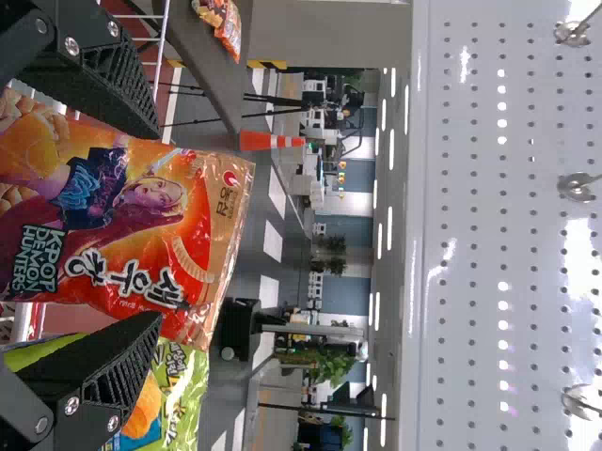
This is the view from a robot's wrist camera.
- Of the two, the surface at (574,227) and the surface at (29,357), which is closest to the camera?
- the surface at (29,357)
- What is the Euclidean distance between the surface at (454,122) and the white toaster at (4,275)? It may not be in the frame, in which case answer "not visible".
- not visible
